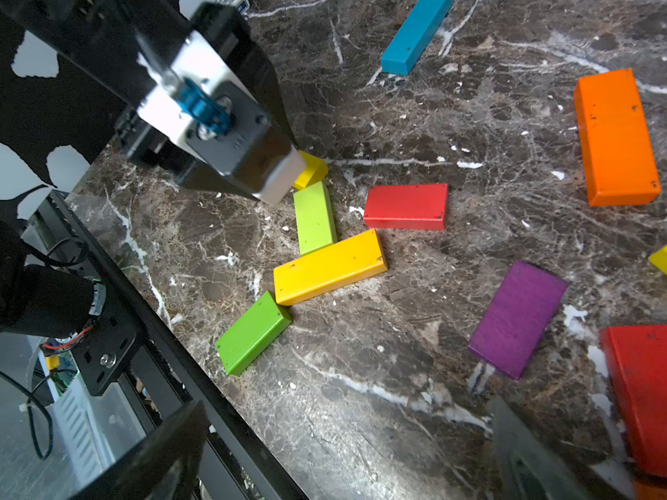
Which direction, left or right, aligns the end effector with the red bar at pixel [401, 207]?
Right
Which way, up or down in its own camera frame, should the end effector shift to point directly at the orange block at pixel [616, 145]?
Up
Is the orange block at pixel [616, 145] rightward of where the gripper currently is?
Yes
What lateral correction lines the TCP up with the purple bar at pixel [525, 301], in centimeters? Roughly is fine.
Right: 10 cm
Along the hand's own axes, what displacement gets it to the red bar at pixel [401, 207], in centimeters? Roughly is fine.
Right: 4 cm, up: 2 cm and forward: 14 cm
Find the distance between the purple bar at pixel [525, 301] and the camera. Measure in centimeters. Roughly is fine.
16 cm
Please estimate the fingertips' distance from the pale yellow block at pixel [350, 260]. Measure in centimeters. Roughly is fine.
13 cm
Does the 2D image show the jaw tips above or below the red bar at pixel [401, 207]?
Below
